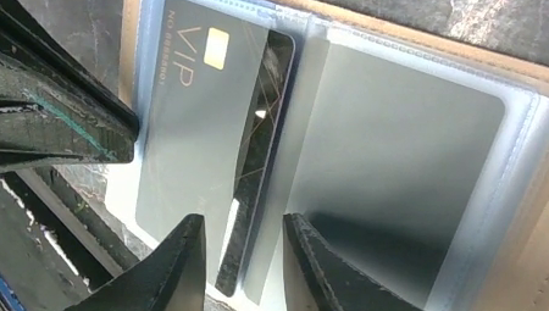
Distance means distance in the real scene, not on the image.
Let me check the distance from pixel (34, 78) to pixel (404, 246). No need to be exact. Don't use digits.
Answer:
Five inches.
What is the depth value of pixel (34, 78)? No need to be exact. Don't use digits.
Answer:
Six inches.
Tell me the distance between pixel (150, 45) and pixel (416, 154). No need to be exact. Don't use digits.
Answer:
Four inches.
What's nearer the camera in this picture, pixel (150, 45) or pixel (469, 211)?
Answer:
Pixel (469, 211).
Check whether the distance from the camera to pixel (404, 246) exceeds 7.4 inches. (Y/N)
Answer:
N.
